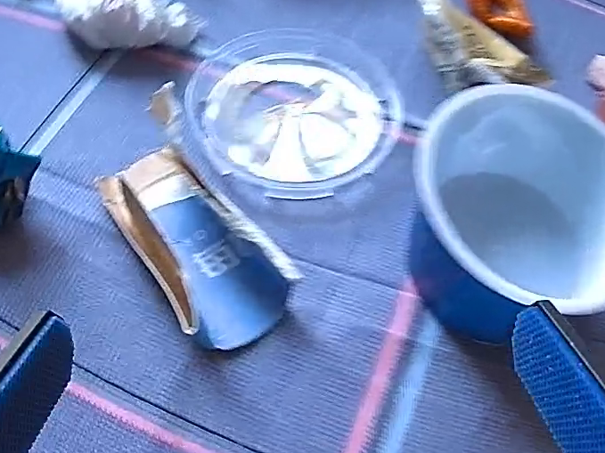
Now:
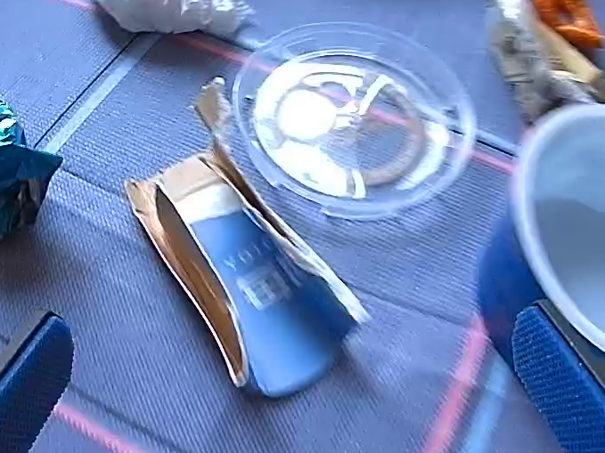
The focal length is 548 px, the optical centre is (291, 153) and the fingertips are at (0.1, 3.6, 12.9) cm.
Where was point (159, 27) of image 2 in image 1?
[122, 43]
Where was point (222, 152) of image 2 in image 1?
[178, 148]
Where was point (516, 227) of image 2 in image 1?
[418, 192]
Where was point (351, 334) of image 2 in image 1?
[292, 296]
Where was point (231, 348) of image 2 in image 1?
[189, 312]
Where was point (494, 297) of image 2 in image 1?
[416, 258]
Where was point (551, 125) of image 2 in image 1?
[457, 103]
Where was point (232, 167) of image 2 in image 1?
[188, 160]
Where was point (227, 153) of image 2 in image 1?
[182, 148]
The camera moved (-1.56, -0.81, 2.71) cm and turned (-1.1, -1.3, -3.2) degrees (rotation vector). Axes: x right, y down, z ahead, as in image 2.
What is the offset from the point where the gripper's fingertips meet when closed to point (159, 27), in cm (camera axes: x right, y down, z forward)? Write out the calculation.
Same point in image 1: (122, 43)
Lens distortion: too large to triangulate
Estimated depth: about 21.6 cm
Right of the camera: about -5.4 cm
Down from the camera: about -5.2 cm
Offset = (right, down, depth) - fingertips = (-5.4, -5.2, 21.6) - (0.1, 3.6, 12.9) = (-5.5, -8.8, 8.7) cm
Is that point where the fingertips would close? no
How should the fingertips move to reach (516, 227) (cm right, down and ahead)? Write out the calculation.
Same point in image 1: (418, 192)
Lens distortion: too large to triangulate
Estimated depth: about 13.6 cm
Right of the camera: about 6.0 cm
Down from the camera: about 2.0 cm
Offset = (right, down, depth) - fingertips = (6.0, 2.0, 13.6) - (0.1, 3.6, 12.9) = (5.9, -1.6, 0.7) cm
Is that point where the fingertips would close? no
